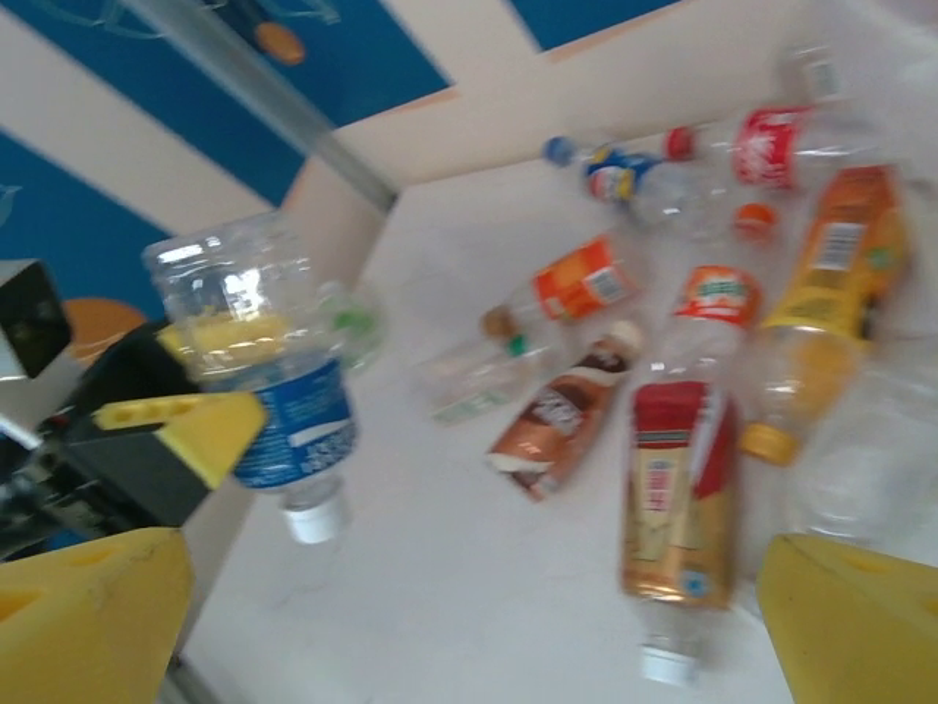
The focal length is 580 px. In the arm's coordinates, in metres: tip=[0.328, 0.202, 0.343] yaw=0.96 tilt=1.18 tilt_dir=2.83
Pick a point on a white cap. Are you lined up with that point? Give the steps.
White cap: pixel (663, 666)
Where the gripper would land if lowered vertically: (832, 700)
Gap right in the image ≈ -0.074 m
Gap up in the image ≈ 0.017 m
Image right, in the arm's axes = (cos(yaw), sin(yaw)) = (cos(0.96), sin(0.96)) = (0.574, 0.819)
Image up, in the arm's axes = (-sin(yaw), cos(yaw)) = (-0.819, 0.574)
Move = gap right × image right + gap up × image up = -0.074 × (0.574, 0.819) + 0.017 × (-0.819, 0.574) = (-0.056, -0.051) m
New position = tip + move = (0.328, 0.202) + (-0.056, -0.051) = (0.272, 0.151) m
Distance to move = √((-0.056)² + (-0.051)²) = 0.076 m
Lined up (within 0.02 m)? 0.076 ≥ 0.02, so no
